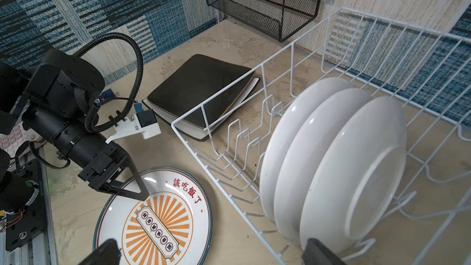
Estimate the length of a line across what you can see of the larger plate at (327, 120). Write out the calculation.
Real span: about 16.4 cm
Edge pixels: (277, 230), (347, 89)
Span in pixels = sqrt((347 - 277)^2 + (230 - 89)^2) = 157 px
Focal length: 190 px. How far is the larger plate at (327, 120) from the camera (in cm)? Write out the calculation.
Distance from the camera = focal length * real span / span in pixels = 190 * 16.4 / 157 = 19.8 cm
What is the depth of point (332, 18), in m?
0.468
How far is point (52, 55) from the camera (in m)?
0.251
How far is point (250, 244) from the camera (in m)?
0.302
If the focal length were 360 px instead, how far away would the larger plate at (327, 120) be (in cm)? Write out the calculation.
Distance from the camera = focal length * real span / span in pixels = 360 * 16.4 / 157 = 37.6 cm
